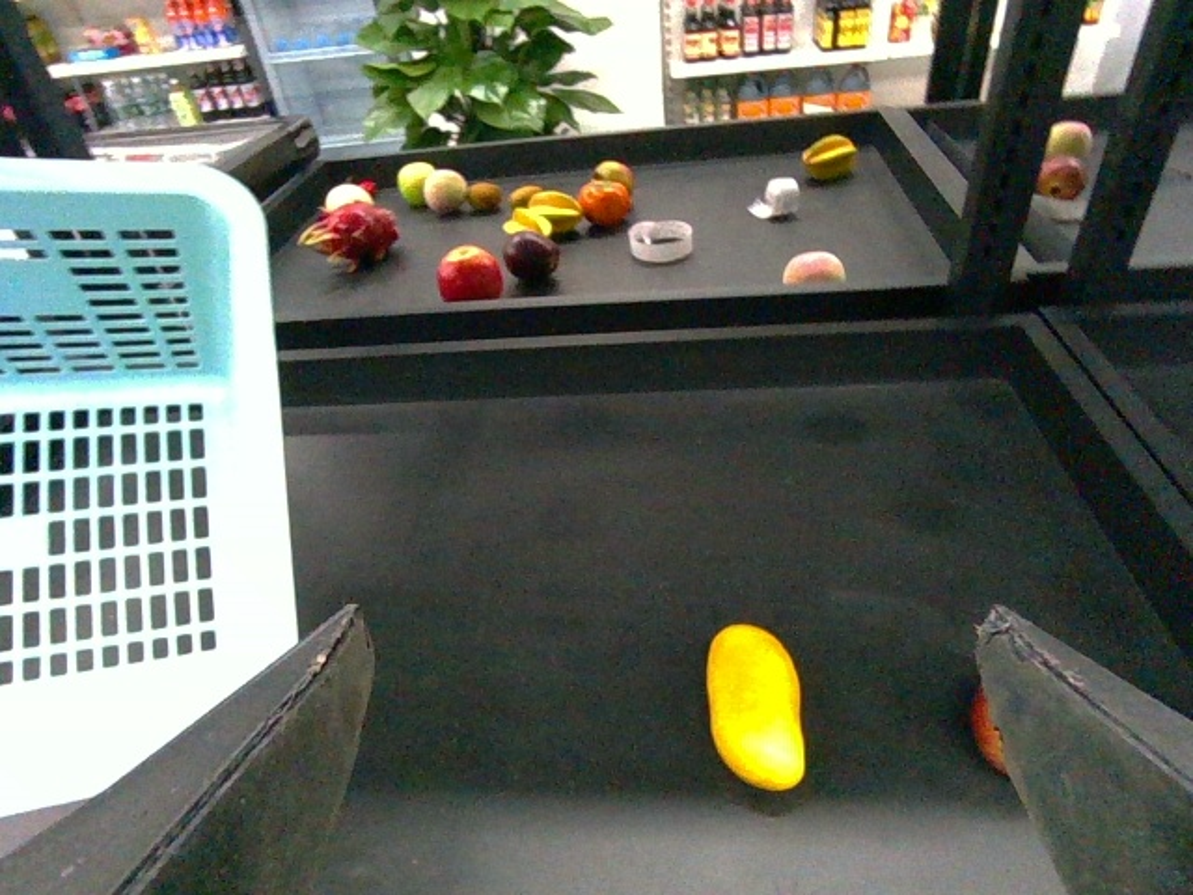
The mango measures 62mm across.
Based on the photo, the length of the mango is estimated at 118mm.
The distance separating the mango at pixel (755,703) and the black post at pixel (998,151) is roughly 577mm.
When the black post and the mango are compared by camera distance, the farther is the black post.
